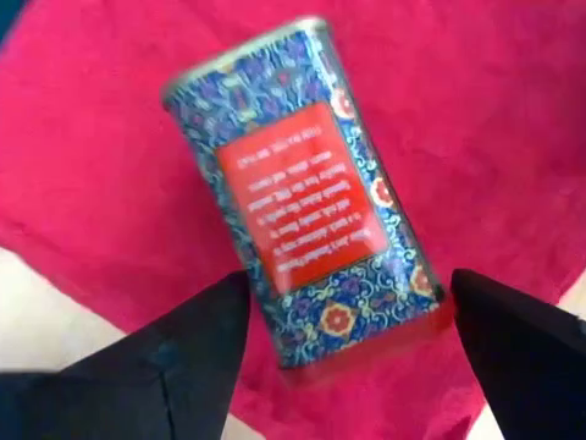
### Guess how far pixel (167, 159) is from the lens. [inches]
The depth is 6.0 inches.

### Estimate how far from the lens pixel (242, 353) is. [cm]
9.7 centimeters, roughly.

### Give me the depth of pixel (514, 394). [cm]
It's roughly 7.6 centimeters from the lens.

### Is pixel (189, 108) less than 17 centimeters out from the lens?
Yes.

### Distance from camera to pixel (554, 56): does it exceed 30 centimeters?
No.

